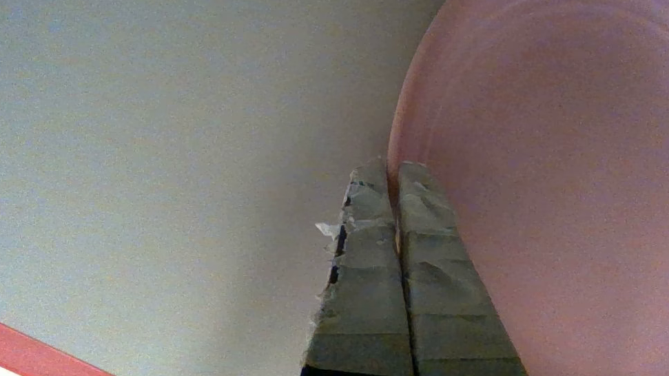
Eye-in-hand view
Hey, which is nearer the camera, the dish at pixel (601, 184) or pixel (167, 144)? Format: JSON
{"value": "pixel (167, 144)"}
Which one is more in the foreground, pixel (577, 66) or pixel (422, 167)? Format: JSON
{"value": "pixel (422, 167)"}
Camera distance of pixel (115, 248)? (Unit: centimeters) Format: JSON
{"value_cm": 12.0}
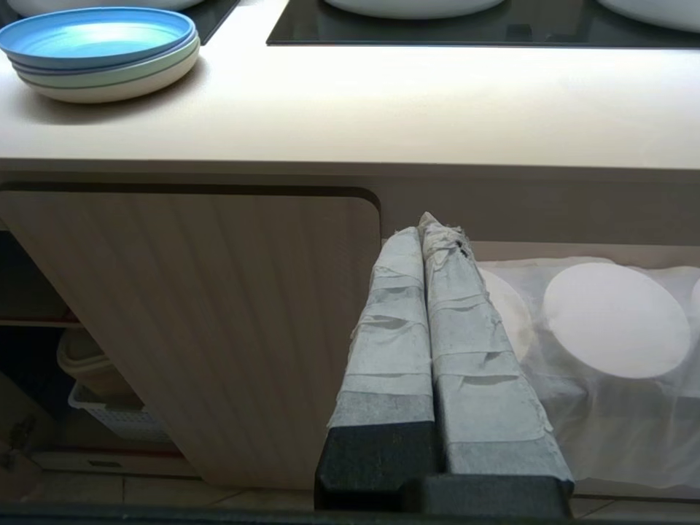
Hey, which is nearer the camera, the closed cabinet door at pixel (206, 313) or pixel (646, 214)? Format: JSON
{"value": "pixel (646, 214)"}
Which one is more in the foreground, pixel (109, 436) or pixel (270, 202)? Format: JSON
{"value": "pixel (270, 202)"}
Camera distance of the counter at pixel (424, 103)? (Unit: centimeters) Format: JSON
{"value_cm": 46.5}
